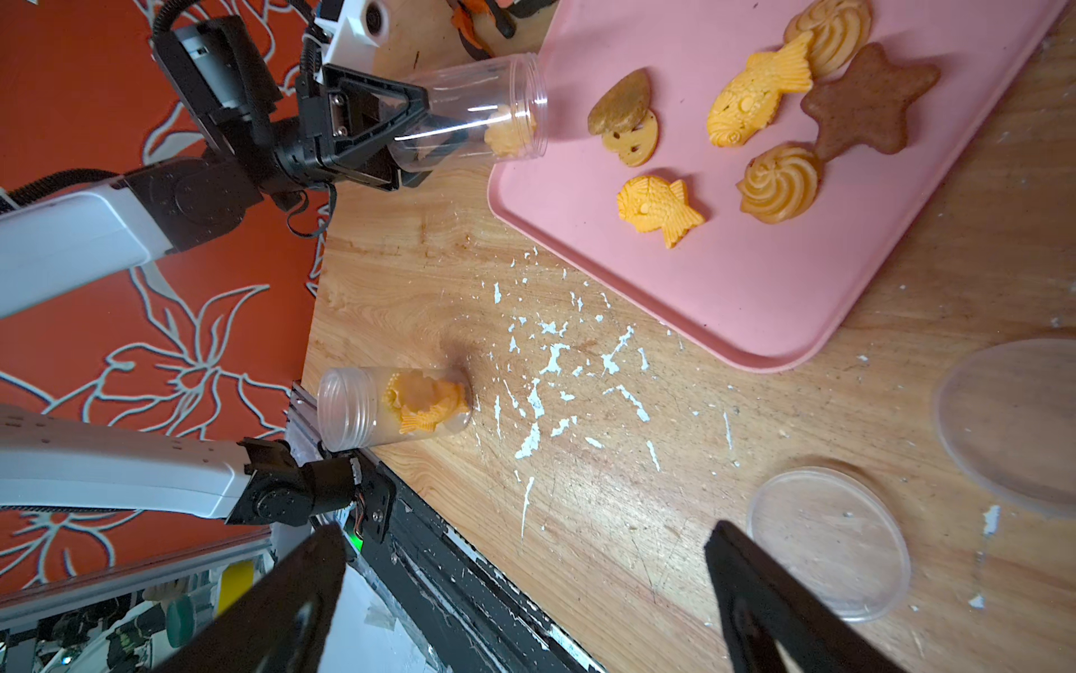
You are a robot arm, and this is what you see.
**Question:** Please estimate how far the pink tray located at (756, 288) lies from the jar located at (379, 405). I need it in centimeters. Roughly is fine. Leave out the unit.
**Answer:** 29

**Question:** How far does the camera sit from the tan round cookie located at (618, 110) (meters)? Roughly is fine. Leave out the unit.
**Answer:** 0.28

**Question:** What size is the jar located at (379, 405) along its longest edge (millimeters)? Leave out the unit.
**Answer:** 138

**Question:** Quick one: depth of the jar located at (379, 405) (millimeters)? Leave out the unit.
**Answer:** 312

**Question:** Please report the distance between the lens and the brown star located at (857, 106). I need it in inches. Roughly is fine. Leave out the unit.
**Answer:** 7

